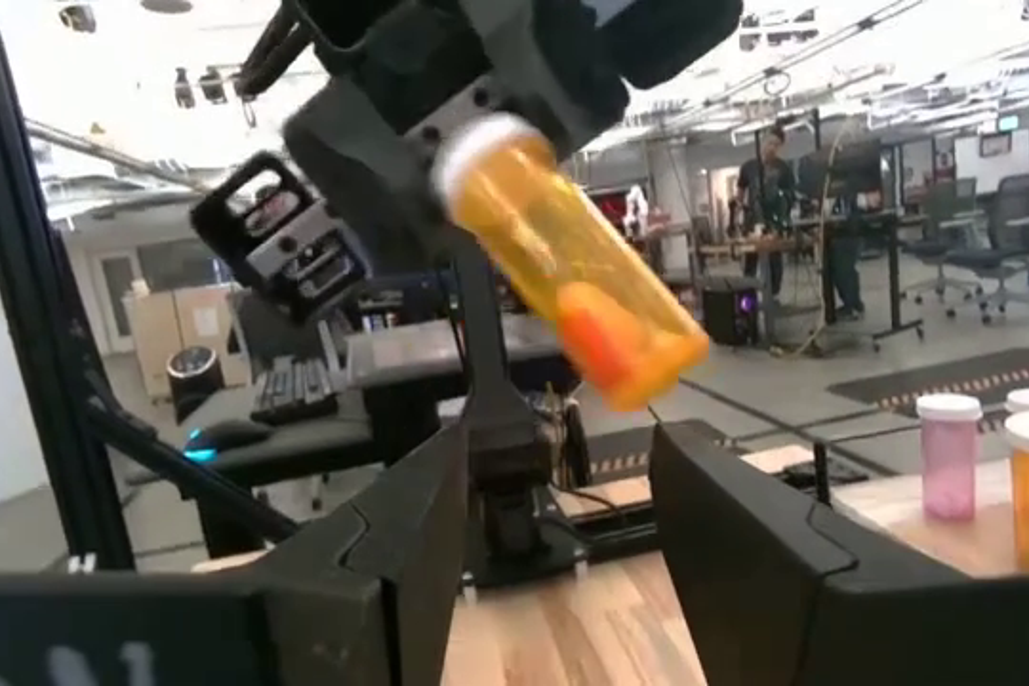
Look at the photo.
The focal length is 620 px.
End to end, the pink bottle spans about 6.4 centimetres.
